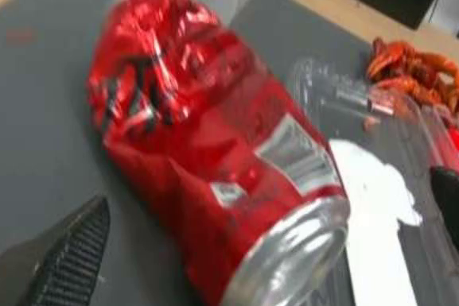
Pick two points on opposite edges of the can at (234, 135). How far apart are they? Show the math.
Physical span ≈ 7.1 cm
Opposite edges: (140, 196), (292, 99)
Span in pixels = √((292 − 140)² + (196 − 99)²) = 180 px
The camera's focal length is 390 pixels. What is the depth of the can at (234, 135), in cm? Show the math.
Distance from the camera = focal length × physical span / span in pixels = 390 × 7.1 / 180 = 15.4 cm
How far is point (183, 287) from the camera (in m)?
0.155
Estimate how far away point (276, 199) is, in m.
0.125
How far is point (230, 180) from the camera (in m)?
0.138
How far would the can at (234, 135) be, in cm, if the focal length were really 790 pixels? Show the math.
Distance from the camera = focal length × physical span / span in pixels = 790 × 7.1 / 180 = 31.2 cm
